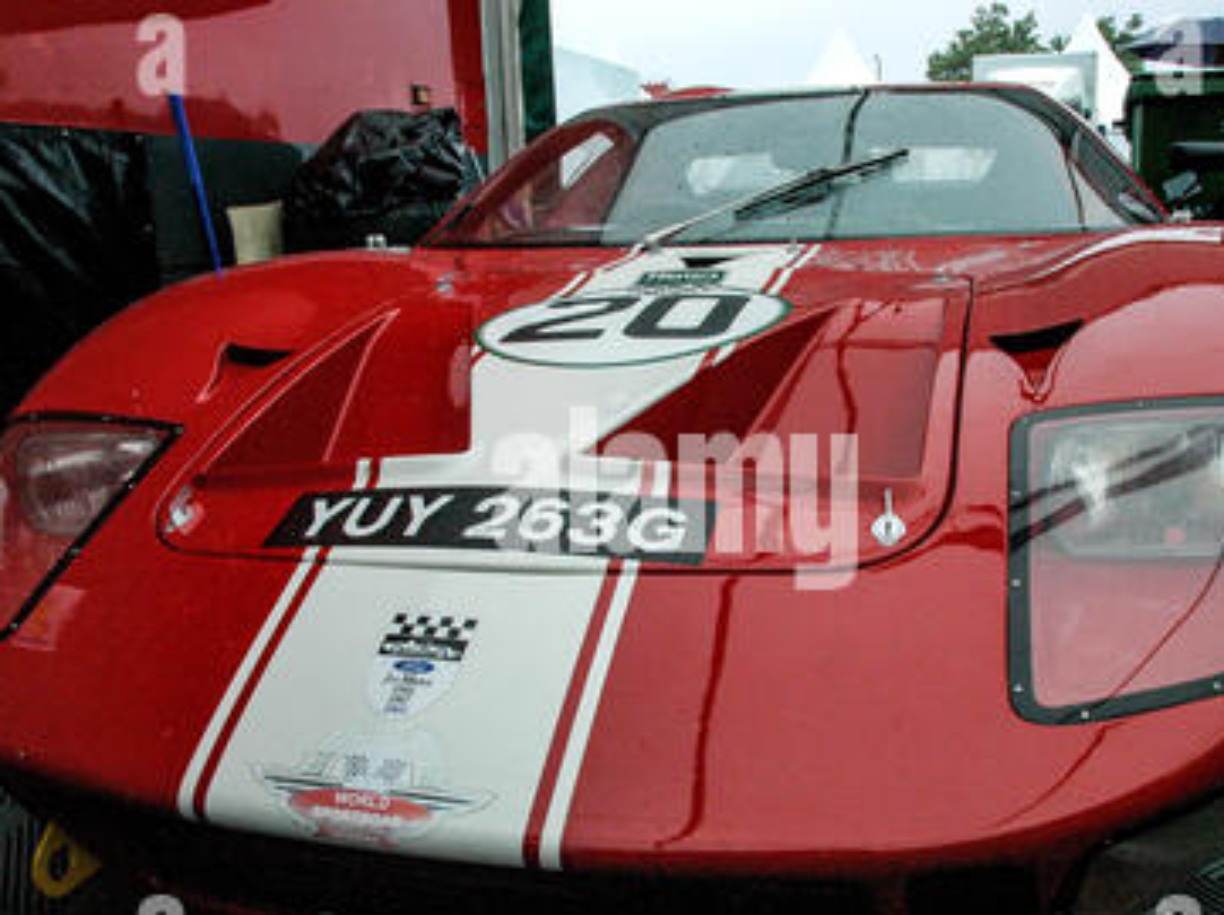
Looking at this photo, is the windshield or the car hood @ (612, 638) farther from where the picture was taken?
Answer: windshield
Let me know the length of the windshield. Give it in meters. Number only.
Answer: 1.19
Say the depth of the headlight cover @ (1171, 550). Give it in meters. Number only.
Answer: 1.73
